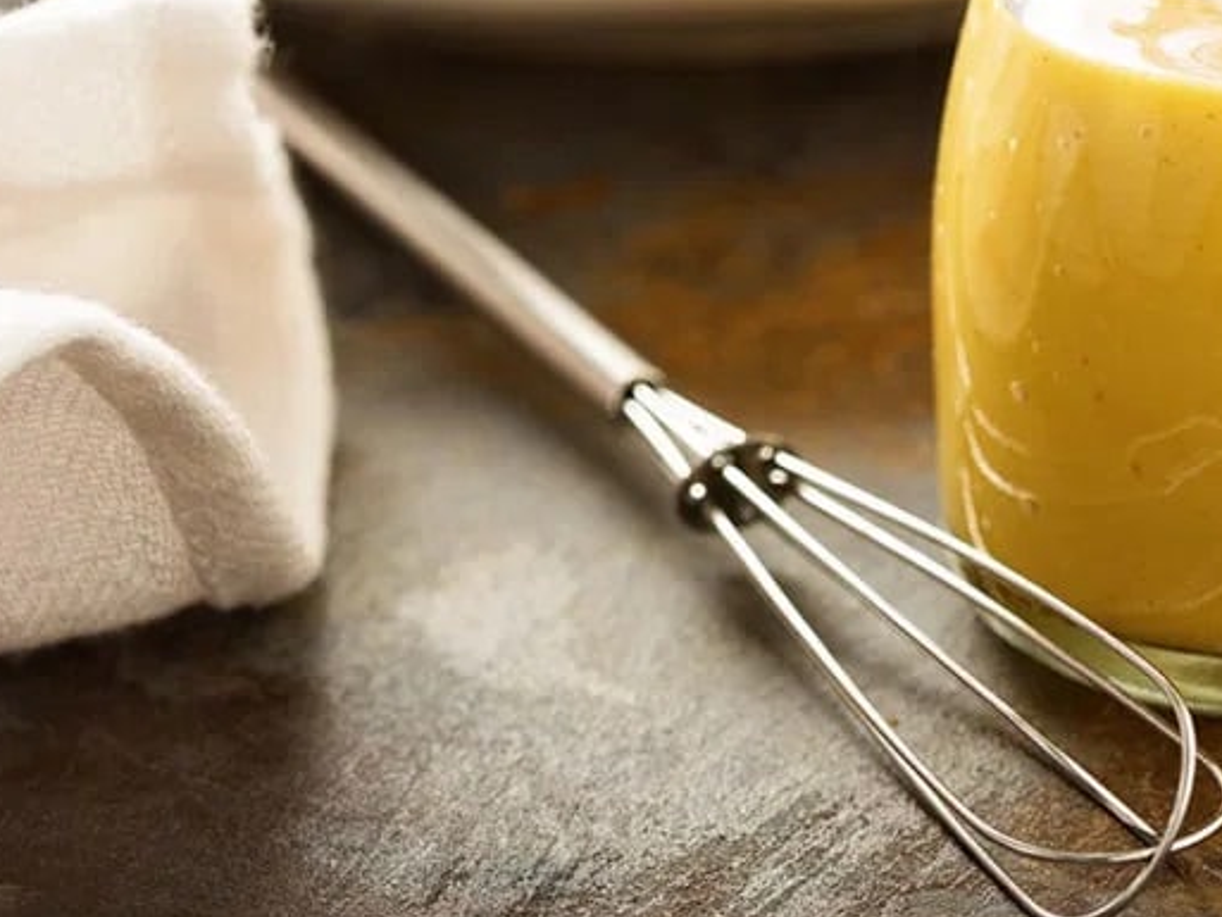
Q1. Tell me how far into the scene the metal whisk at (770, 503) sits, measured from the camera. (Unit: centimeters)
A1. 38.1

